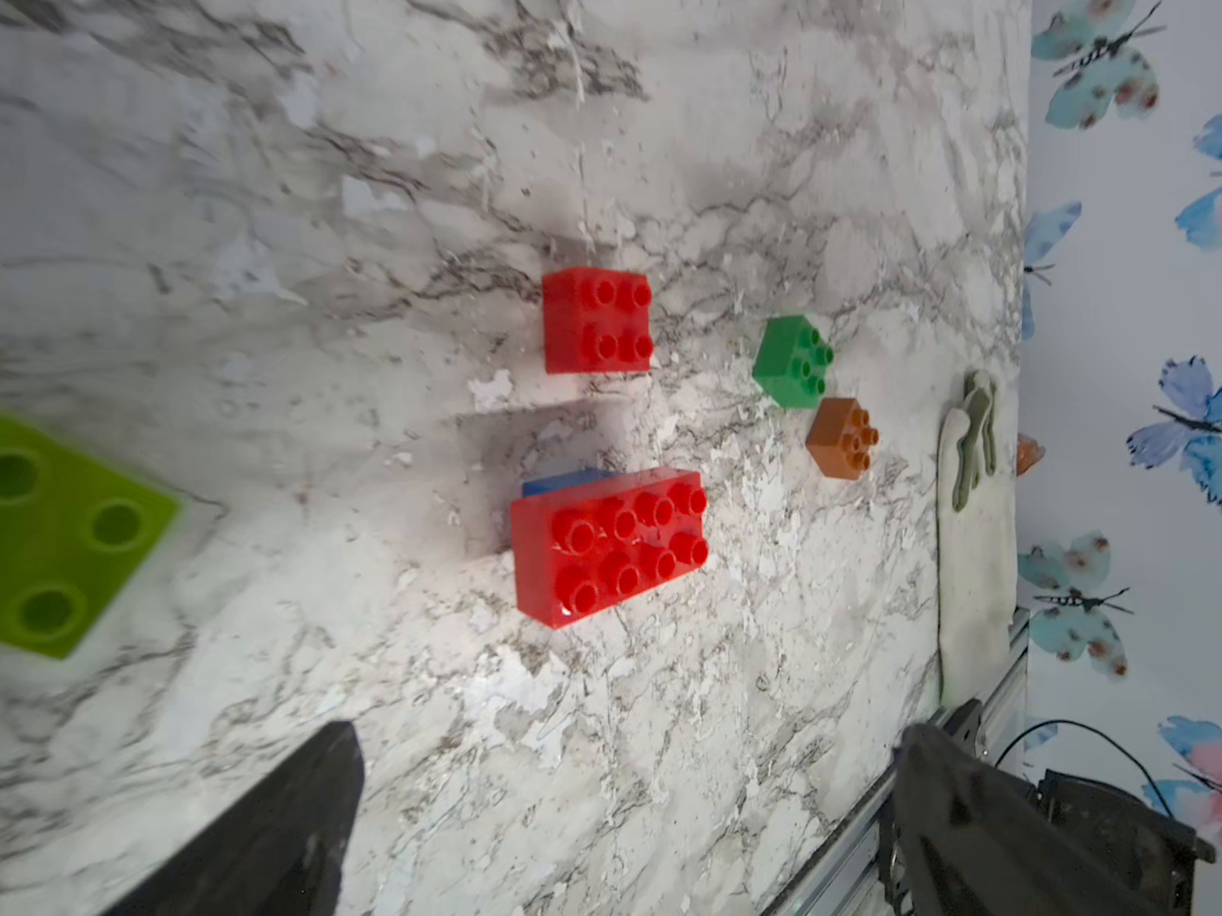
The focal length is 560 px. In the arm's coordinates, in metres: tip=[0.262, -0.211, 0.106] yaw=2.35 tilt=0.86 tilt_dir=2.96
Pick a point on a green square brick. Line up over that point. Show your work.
Green square brick: at (796, 356)
Where the gripper would land: (403, 610)
Gap right in the picture: about 0.177 m
Gap up in the picture: about 0.080 m
Picture right, in the arm's axes = (cos(yaw), sin(yaw)) = (cos(2.35), sin(2.35)) = (-0.703, 0.711)
Picture up, in the arm's axes = (-sin(yaw), cos(yaw)) = (-0.711, -0.703)
Move = gap right * picture right + gap up * picture up = 0.177 * (-0.703, 0.711) + 0.080 * (-0.711, -0.703) = (-0.181, 0.070) m
Goal = tip + move = (0.262, -0.211) + (-0.181, 0.070) = (0.081, -0.141) m
Distance to move = sqrt((-0.181)^2 + 0.070^2) = 0.194 m
Lined up before the move (within 0.02 m)? 0.194 >= 0.02, so no
